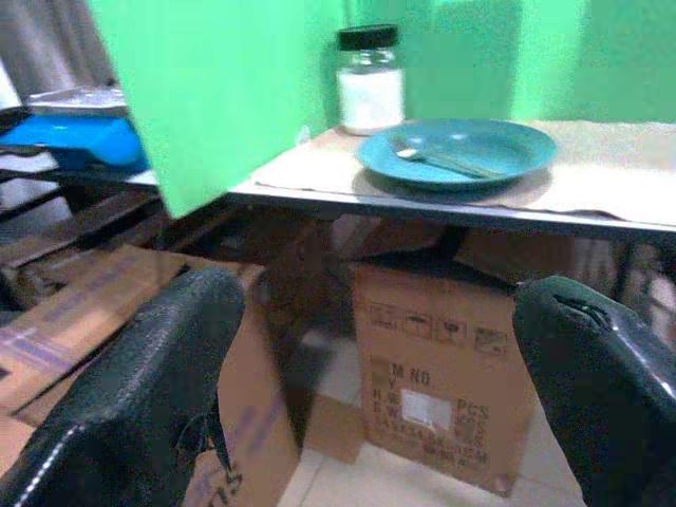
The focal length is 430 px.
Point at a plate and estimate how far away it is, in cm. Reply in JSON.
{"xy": [514, 150], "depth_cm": 52.3}
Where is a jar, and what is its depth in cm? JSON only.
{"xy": [370, 74], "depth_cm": 63.7}
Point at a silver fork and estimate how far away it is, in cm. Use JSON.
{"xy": [445, 161], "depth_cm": 53.8}
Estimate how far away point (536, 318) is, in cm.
9.0
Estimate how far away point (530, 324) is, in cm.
9.3
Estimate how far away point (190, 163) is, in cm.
48.9
